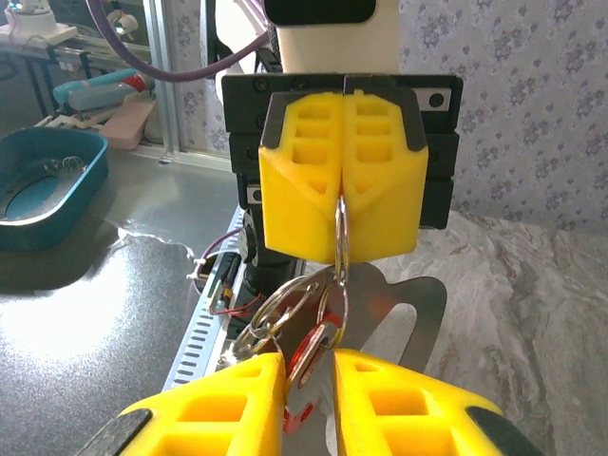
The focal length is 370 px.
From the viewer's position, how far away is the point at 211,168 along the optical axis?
2.371 ft

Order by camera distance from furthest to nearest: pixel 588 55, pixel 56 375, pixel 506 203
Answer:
pixel 506 203, pixel 588 55, pixel 56 375

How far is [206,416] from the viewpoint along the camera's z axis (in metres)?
0.07

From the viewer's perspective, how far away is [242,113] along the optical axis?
0.16m

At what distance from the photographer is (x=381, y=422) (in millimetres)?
60

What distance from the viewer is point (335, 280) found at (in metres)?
0.10

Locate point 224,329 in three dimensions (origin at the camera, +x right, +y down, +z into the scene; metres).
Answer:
(-0.102, 0.128, 0.470)

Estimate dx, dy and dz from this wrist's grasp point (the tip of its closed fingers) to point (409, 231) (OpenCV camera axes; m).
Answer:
(0.030, -0.035, 0.017)

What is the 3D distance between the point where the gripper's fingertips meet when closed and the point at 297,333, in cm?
1.5

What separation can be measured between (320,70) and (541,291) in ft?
1.95

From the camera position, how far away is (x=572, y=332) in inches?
21.13

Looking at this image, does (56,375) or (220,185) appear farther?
(220,185)

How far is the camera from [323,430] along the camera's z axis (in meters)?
0.39

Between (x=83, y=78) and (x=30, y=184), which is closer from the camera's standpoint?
(x=30, y=184)

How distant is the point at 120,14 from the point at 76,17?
0.29m

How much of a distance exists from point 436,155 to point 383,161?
0.06 metres

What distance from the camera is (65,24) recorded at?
3.720ft

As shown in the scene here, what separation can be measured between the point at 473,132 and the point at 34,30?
1.15 meters

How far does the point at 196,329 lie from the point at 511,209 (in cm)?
67.1

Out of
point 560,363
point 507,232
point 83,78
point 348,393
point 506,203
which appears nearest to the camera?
point 348,393

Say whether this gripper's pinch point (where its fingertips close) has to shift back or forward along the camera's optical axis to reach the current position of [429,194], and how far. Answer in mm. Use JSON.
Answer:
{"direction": "forward", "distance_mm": 72}

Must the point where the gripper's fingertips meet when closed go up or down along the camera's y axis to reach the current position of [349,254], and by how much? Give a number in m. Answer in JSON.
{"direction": "up", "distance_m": 0.029}

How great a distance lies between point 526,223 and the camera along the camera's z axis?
72.5 centimetres

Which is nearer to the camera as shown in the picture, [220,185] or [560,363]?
[560,363]

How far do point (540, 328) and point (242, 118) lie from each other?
561 mm

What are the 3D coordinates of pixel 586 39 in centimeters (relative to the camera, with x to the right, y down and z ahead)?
(43.0, -28.9, 56.2)

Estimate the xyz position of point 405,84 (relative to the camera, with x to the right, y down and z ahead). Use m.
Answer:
(0.043, -0.062, 0.158)
